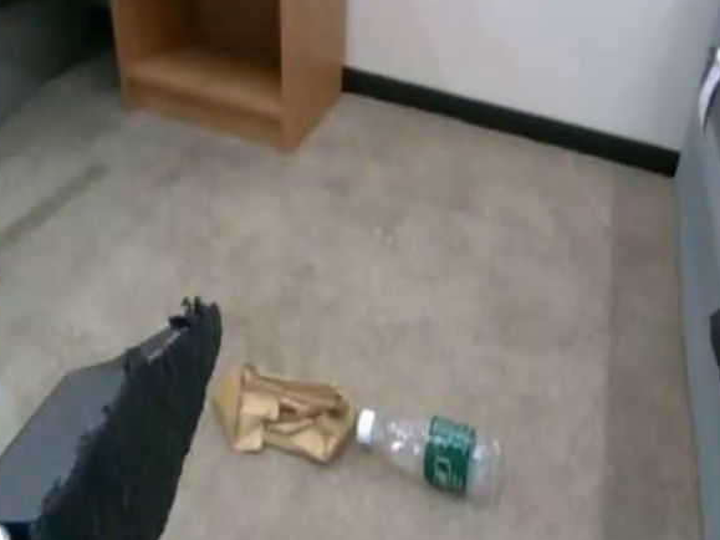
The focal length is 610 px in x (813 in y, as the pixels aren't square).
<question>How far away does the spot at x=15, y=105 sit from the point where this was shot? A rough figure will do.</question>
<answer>~136 cm</answer>
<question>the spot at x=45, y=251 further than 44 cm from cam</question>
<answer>yes</answer>
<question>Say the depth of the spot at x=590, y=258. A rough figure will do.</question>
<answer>~111 cm</answer>
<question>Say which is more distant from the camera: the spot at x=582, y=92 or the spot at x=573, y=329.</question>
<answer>the spot at x=582, y=92</answer>
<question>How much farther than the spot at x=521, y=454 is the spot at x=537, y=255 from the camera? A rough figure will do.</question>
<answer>~33 cm</answer>
